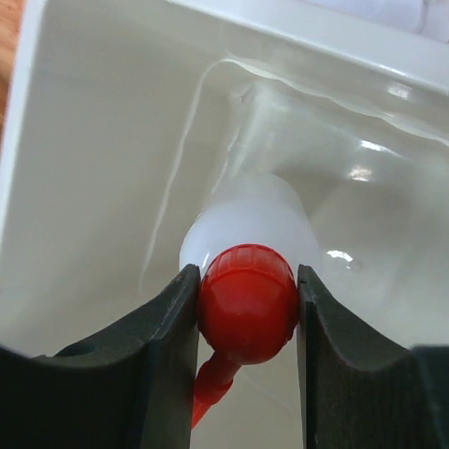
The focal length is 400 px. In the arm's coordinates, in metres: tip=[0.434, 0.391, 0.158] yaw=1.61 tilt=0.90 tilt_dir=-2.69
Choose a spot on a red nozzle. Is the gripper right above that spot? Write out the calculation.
Red nozzle: at (247, 303)
Going straight down, the gripper lands at: (344, 241)
Gap right in the image ≈ 0.015 m, ignoring height (the point only appears left of the landing spot because of the viewpoint)
Gap up in the image ≈ -0.002 m
Image right, in the arm's axes = (cos(yaw), sin(yaw)) = (cos(1.61), sin(1.61)) = (-0.039, 0.999)
Image up, in the arm's axes = (-sin(yaw), cos(yaw)) = (-0.999, -0.039)
Move = gap right × image right + gap up × image up = 0.015 × (-0.039, 0.999) + (-0.002) × (-0.999, -0.039) = (0.001, 0.015) m
Target = tip + move = (0.434, 0.391) + (0.001, 0.015) = (0.435, 0.406) m
Length of the move = √(0.001² + 0.015²) = 0.015 m
Lined up (within 0.02 m)? 0.015 < 0.02, so yes
